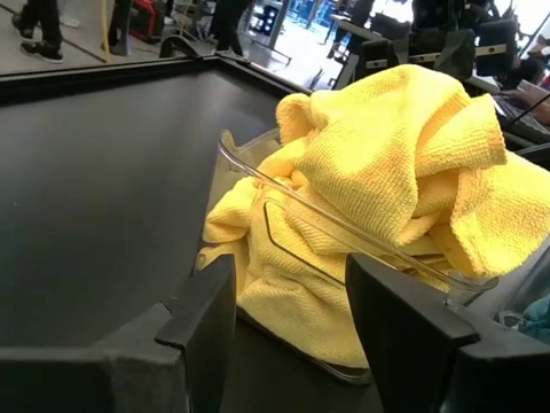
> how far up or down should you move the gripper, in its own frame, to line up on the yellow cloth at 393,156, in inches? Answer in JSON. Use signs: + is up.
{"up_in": 0.7}
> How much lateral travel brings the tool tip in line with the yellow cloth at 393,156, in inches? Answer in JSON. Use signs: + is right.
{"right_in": 2.2}
